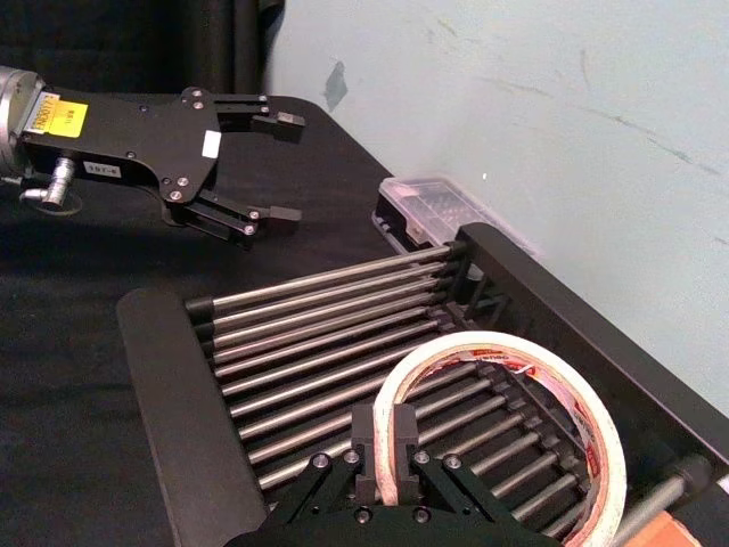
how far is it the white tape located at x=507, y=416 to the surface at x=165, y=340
23.1 centimetres
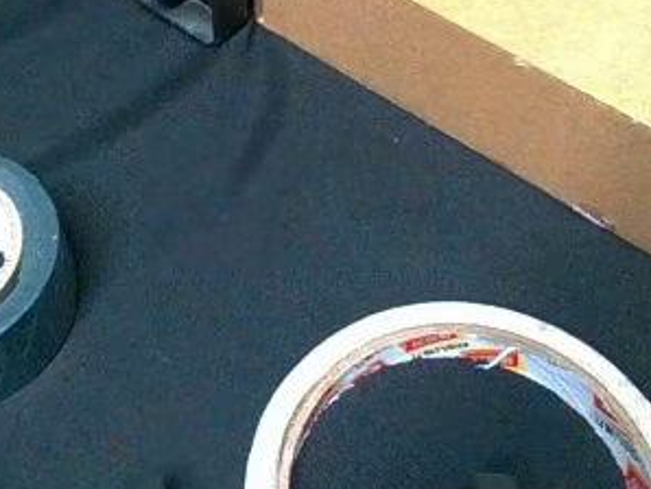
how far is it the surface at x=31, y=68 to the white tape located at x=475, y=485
17.2 centimetres
